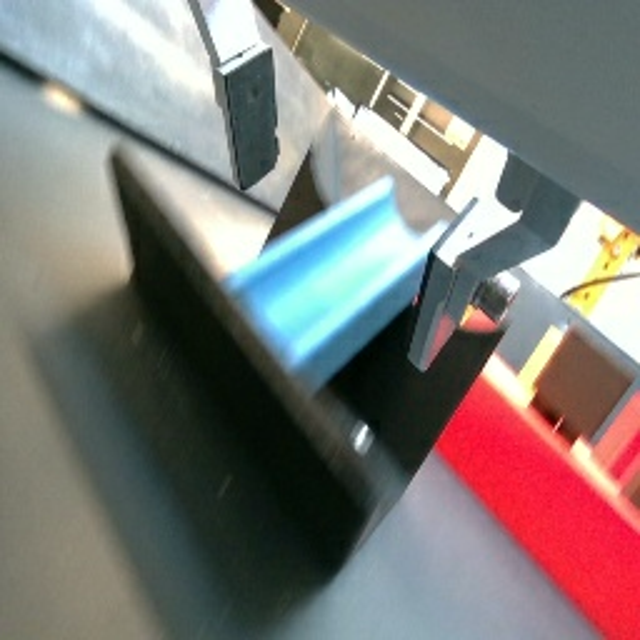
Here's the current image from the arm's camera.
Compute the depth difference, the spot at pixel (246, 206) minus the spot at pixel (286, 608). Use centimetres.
About 31.8 cm further away.
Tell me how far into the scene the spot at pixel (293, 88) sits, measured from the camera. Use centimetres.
It's roughly 56.9 cm from the lens.
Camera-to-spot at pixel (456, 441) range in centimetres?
Approximately 24.9 cm.
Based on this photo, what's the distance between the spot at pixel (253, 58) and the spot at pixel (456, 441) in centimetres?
That's roughly 20.3 cm.
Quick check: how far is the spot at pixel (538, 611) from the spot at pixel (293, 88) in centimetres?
~54.2 cm
